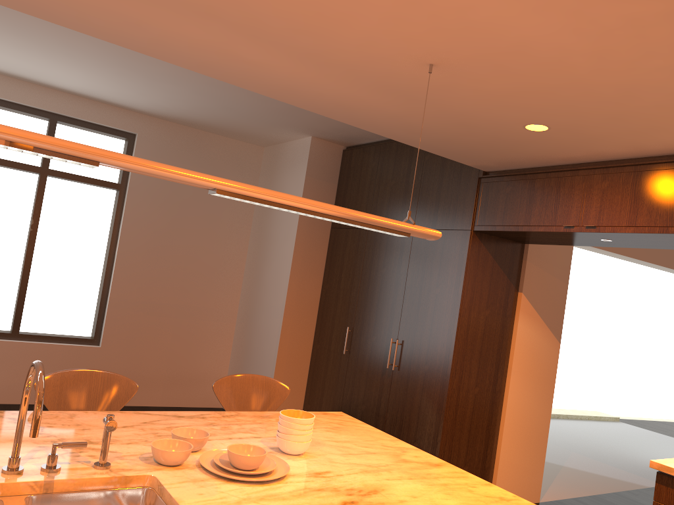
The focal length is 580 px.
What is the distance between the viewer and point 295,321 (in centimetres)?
583

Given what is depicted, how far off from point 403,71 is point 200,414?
180 cm

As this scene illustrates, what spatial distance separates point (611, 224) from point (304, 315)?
320 centimetres

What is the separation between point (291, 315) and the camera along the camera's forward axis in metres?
5.80

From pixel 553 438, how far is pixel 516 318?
376cm

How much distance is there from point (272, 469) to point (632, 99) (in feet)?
7.12

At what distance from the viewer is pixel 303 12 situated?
2232 mm

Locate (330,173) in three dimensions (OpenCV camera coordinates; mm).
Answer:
(-64, -808, 5992)

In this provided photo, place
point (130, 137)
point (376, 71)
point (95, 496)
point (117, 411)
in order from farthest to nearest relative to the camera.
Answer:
point (130, 137), point (376, 71), point (117, 411), point (95, 496)

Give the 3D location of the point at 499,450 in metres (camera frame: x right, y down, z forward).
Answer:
(1.30, 1.59, 4.67)

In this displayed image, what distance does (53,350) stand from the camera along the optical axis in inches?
222

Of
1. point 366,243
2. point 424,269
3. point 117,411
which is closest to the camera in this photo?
point 117,411

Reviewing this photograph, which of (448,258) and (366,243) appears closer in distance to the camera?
(448,258)

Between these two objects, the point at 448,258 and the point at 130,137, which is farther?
the point at 130,137

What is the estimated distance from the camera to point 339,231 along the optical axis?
19.3 feet

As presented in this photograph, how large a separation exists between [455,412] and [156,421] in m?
2.64

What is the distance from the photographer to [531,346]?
4.82 m

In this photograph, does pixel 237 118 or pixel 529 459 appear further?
pixel 237 118

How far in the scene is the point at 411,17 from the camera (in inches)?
84.2

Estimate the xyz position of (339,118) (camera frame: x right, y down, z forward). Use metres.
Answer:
(0.01, -0.83, 3.61)

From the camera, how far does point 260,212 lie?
6.52m

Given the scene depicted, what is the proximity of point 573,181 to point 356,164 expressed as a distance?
248cm

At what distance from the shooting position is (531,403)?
485 cm
